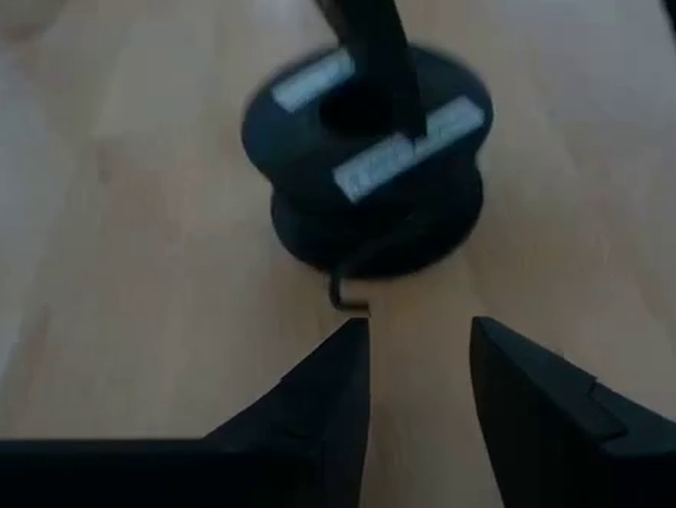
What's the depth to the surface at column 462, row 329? roughly 12.6 centimetres
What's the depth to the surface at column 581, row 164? roughly 15.3 centimetres
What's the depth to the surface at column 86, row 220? roughly 17.2 centimetres
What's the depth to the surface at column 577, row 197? roughly 14.6 centimetres
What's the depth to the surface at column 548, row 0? roughly 21.5 centimetres
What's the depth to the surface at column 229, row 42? roughly 22.9 centimetres
